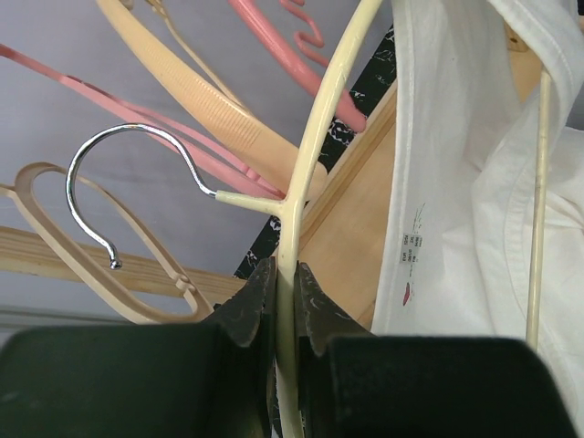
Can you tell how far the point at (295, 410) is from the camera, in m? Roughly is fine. Roughly 0.11 m
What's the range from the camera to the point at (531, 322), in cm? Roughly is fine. Roughly 24 cm
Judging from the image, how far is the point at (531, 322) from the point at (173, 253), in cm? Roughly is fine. Roughly 62 cm
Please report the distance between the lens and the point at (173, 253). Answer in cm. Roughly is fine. Roughly 71 cm
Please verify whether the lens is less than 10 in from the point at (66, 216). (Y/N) N
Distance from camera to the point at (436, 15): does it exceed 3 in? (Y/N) Y
